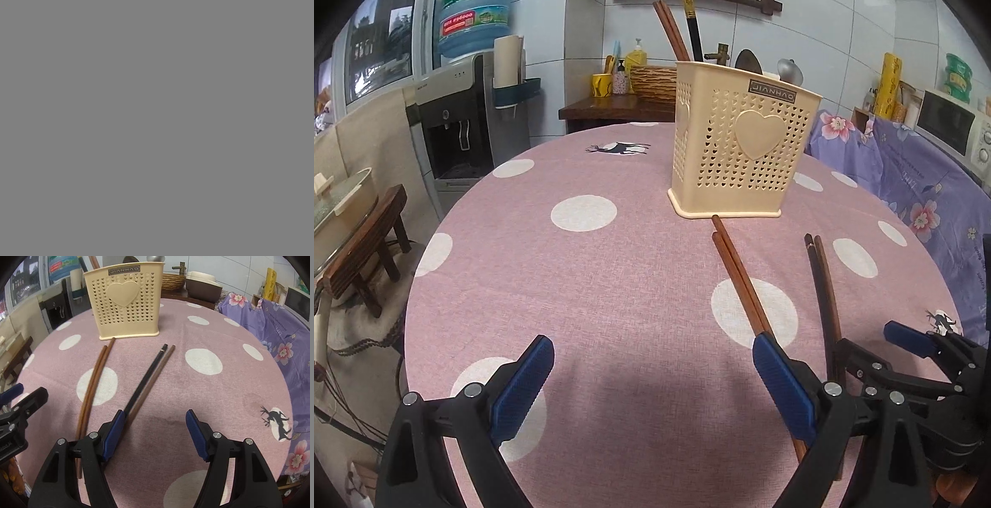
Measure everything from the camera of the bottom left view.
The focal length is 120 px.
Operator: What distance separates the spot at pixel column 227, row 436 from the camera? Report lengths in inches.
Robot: 4.4 in
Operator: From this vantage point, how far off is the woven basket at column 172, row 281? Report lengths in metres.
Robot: 0.553 m
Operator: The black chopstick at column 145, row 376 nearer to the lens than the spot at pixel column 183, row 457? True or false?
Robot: false
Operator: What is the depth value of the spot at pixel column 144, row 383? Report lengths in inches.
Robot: 6.2 in
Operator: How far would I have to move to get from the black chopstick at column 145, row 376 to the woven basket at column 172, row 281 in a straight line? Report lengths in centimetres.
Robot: 75.0 cm
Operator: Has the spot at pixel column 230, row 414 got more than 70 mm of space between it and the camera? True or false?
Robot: true
